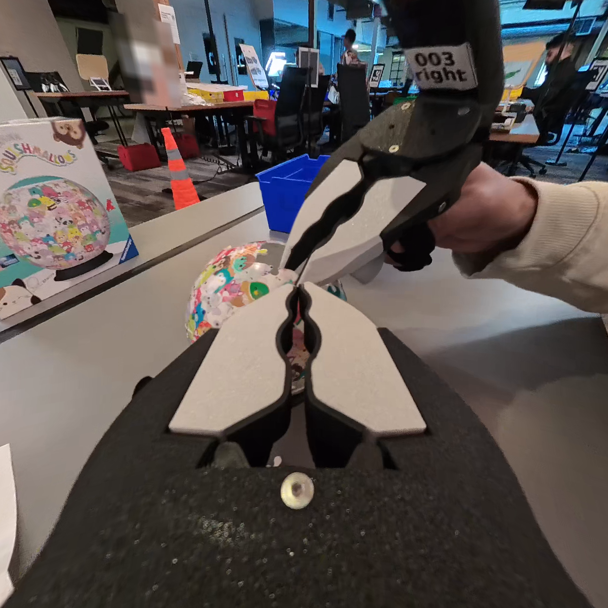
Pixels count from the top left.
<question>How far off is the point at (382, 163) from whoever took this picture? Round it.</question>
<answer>The depth is 0.17 meters.</answer>
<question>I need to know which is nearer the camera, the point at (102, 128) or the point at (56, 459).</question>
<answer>Closer: the point at (56, 459)</answer>
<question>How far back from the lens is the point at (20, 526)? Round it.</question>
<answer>0.17 meters or so.</answer>
